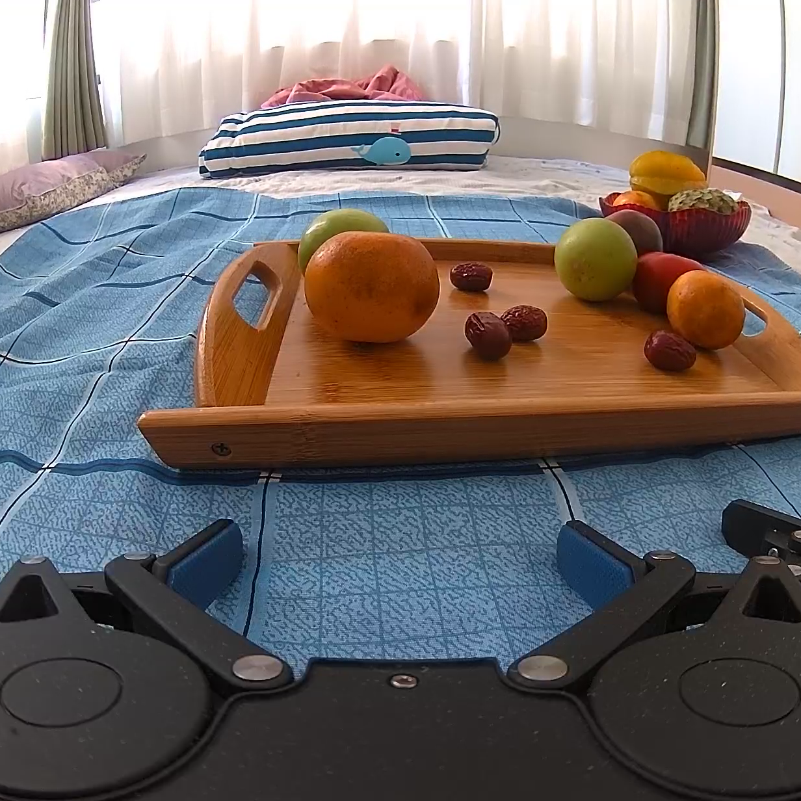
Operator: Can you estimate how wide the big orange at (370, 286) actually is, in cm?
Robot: Approximately 6.5 cm.
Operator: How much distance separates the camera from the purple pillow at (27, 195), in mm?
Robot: Estimated at 821 mm.
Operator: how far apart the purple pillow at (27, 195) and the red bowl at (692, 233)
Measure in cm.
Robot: approx 133.7 cm
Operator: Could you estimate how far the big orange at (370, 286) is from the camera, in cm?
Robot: 21.3 cm or so.
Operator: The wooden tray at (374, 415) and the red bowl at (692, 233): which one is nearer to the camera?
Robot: The wooden tray is closer to the camera.
